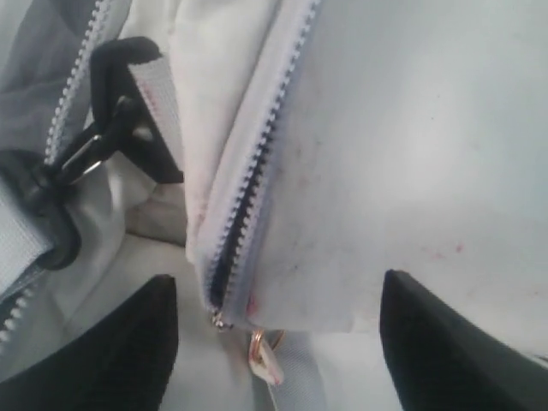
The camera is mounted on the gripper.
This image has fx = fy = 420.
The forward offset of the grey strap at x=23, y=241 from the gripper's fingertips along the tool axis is 19 millimeters.
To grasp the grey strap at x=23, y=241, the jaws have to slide left.
